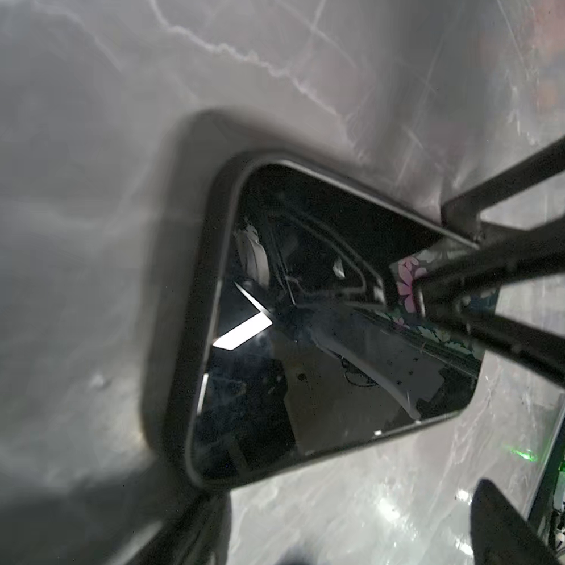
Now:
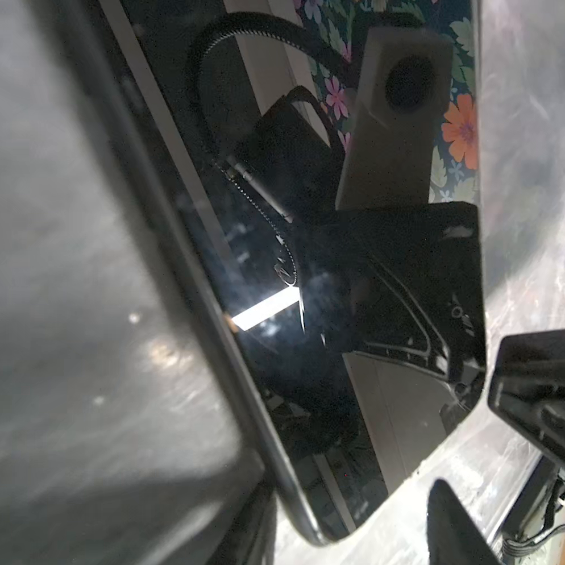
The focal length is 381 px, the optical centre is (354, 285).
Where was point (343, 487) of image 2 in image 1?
moved
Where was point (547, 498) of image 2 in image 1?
[547, 529]
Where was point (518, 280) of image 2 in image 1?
hidden
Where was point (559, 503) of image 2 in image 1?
[557, 532]
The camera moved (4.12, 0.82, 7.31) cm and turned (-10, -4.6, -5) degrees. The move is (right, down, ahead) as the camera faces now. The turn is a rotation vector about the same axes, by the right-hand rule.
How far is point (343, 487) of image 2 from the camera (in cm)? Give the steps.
In image 1: it moved, so can't triangulate
Estimated depth ≈ 9.8 cm
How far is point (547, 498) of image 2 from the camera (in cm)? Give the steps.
In image 1: (547, 529)
Lens distortion: small, but non-square pixels can throw off triangulation
Estimated depth ≈ 29.9 cm
